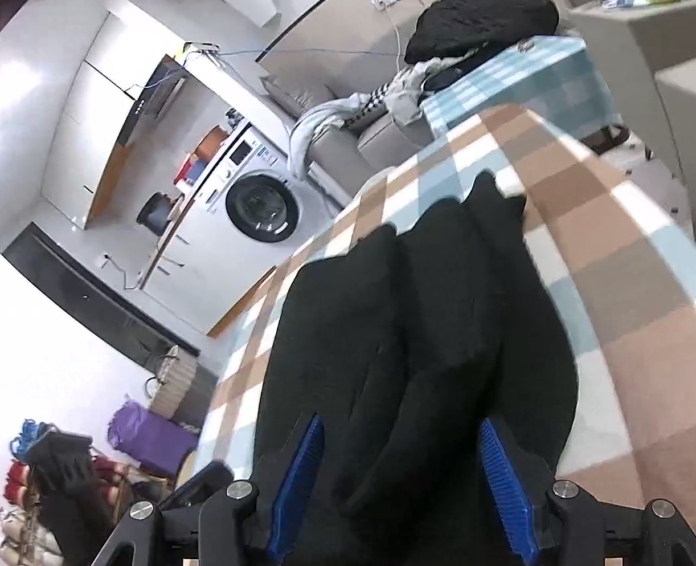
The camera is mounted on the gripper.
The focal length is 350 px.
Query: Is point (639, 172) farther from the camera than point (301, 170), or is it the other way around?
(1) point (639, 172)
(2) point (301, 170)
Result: (2) point (301, 170)
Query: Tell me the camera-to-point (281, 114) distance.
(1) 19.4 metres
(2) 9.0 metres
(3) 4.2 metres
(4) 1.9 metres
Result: (4) 1.9 metres
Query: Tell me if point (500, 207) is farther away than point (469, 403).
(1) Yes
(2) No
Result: (1) Yes
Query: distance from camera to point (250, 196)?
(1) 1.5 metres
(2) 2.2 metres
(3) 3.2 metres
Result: (2) 2.2 metres
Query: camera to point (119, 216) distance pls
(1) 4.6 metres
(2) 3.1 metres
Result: (2) 3.1 metres
